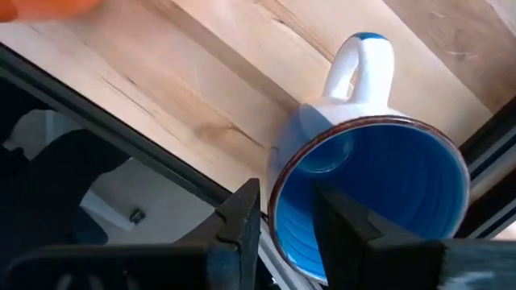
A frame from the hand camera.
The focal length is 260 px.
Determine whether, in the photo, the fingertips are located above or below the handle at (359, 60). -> below
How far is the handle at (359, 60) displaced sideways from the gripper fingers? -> right: 33 millimetres
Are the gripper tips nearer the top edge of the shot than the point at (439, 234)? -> yes
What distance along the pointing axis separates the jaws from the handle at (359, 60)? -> 29 millimetres
